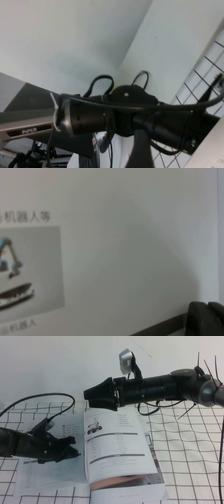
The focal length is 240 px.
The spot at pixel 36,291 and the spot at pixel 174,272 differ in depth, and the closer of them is the spot at pixel 36,291.
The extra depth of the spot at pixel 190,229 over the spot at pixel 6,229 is 5.4 cm.
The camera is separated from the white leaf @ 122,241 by 11.2 cm.
